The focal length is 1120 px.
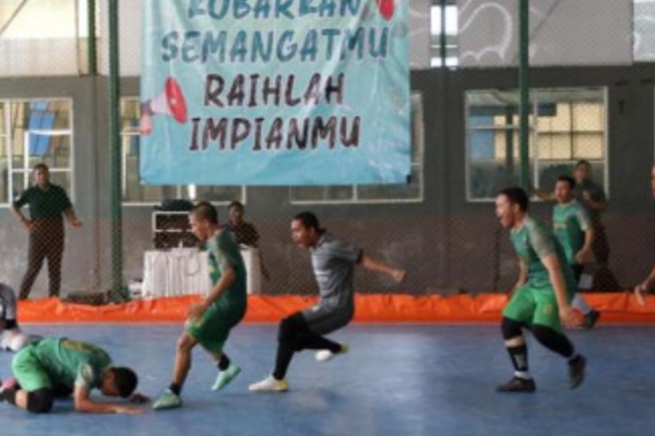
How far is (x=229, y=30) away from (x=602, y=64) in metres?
6.23

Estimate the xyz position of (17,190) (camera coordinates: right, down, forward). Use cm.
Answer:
(-510, -45, 1858)

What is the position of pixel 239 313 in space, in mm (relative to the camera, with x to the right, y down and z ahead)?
(-706, 770, 9009)

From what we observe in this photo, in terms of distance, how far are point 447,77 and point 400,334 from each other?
5948 mm

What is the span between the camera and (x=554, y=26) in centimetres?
1730

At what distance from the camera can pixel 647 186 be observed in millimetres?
17241

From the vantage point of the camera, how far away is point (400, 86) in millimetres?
13806

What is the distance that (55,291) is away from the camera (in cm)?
1599

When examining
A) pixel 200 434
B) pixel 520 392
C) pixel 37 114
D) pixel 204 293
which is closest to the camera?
pixel 200 434

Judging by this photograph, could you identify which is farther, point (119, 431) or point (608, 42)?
point (608, 42)

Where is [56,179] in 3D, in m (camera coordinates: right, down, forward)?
(-4.45, -0.63, 18.54)

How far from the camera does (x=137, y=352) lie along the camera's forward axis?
1169cm

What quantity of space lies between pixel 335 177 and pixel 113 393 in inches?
237

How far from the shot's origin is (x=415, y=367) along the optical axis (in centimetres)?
1055

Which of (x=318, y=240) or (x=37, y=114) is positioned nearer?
(x=318, y=240)

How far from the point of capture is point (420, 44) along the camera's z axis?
693 inches

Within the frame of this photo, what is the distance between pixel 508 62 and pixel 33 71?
301 inches

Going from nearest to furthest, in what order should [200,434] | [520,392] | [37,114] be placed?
[200,434], [520,392], [37,114]

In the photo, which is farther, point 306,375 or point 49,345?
point 306,375

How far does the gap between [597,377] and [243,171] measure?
19.1 feet

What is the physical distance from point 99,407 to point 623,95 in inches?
442

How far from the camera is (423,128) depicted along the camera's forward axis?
1773 centimetres

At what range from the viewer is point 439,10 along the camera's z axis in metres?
17.5
